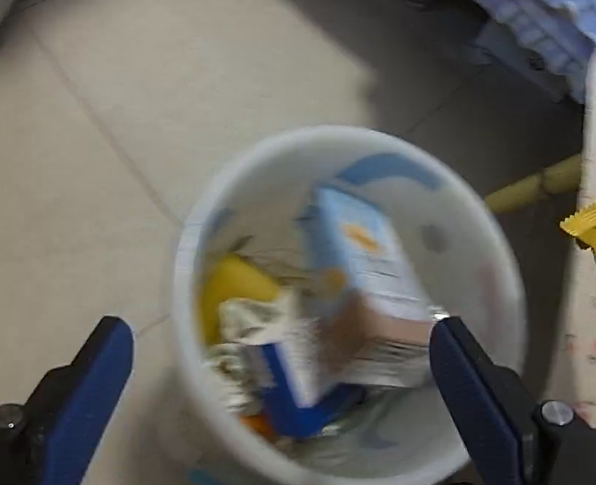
Taking 10 centimeters as the threshold, is the spot at pixel (343, 385) beyond it from the camera?
=> Yes
What's the distance between the spot at pixel (343, 385) and the spot at pixel (535, 298)?
=> Roughly 51.8 centimeters in a straight line.
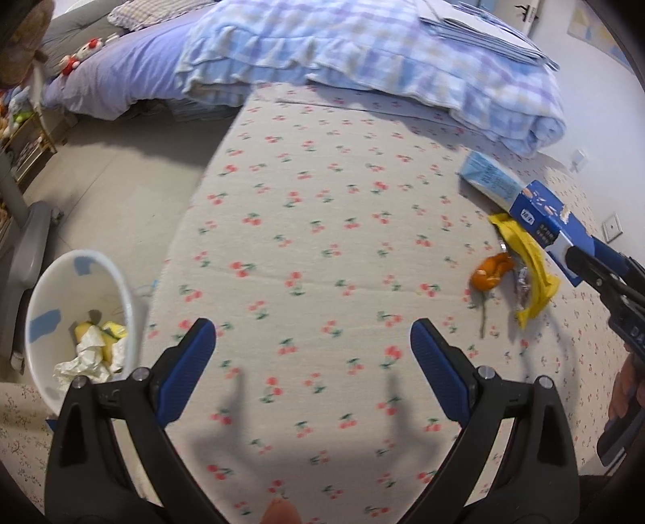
Taking 20 centimeters as the threshold, is the spot at pixel (224, 330) beyond it from the camera?
=> No
What's the distance between the spot at pixel (224, 330) and the spot at pixel (439, 280)?
=> Roughly 17.7 centimeters in a straight line.
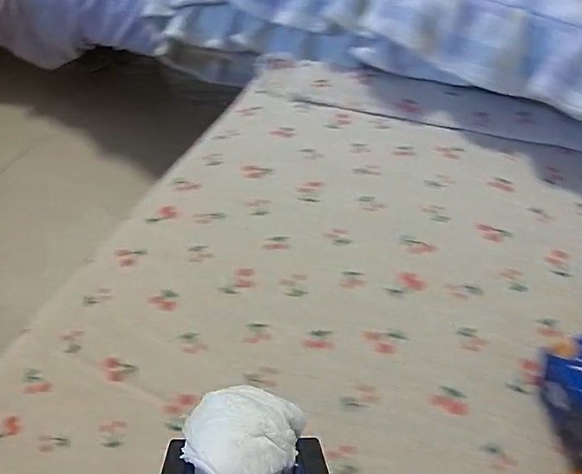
Taking 50 centimeters as the threshold, is the spot at pixel (279, 248) beyond it from the camera?
=> No
What's the distance between the spot at pixel (449, 294) and the spot at pixel (44, 136)?
=> Roughly 102.9 centimeters in a straight line.
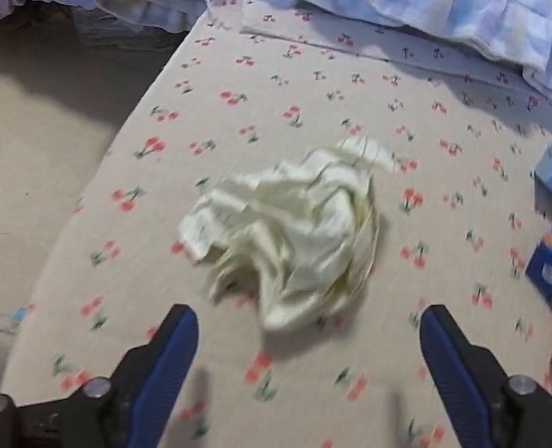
Taking 7 centimeters as the threshold, is the spot at pixel (543, 334) beyond it from the camera?
=> Yes
What's the distance between the spot at pixel (38, 173) and the spot at pixel (165, 48)?
=> Roughly 41.5 centimeters in a straight line.
